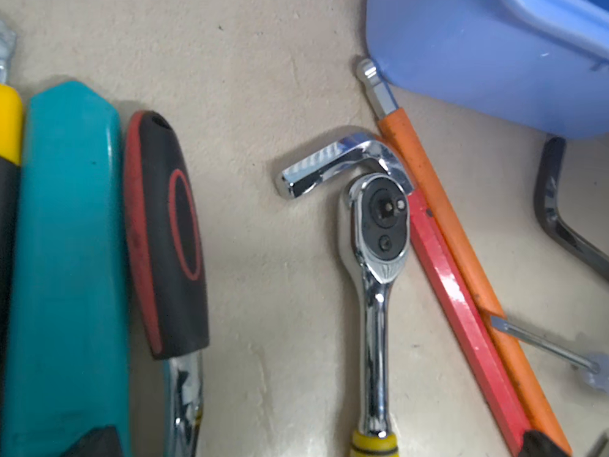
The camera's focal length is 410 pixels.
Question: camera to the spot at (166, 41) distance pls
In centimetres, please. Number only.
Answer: 13.7

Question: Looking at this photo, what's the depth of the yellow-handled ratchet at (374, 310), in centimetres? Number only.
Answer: 14.4

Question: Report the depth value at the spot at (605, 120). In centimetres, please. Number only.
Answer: 17.6

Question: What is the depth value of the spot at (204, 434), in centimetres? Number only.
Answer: 13.1

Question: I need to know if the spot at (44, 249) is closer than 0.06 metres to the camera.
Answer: no

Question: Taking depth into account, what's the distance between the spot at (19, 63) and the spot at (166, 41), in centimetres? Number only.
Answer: 4.3

